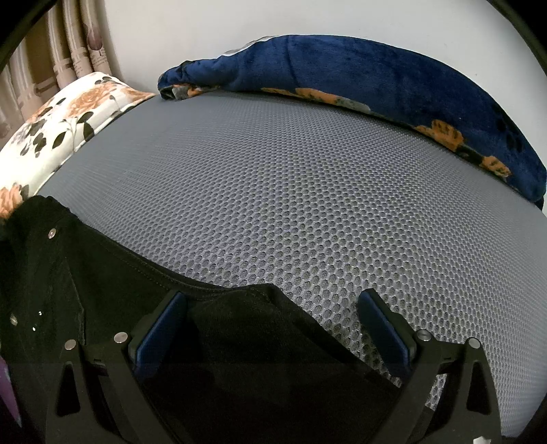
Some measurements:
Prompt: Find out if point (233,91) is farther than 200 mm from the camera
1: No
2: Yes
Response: 2: Yes

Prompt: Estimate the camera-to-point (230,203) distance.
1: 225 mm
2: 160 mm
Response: 2: 160 mm

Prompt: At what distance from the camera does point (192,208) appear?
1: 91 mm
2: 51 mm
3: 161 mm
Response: 3: 161 mm

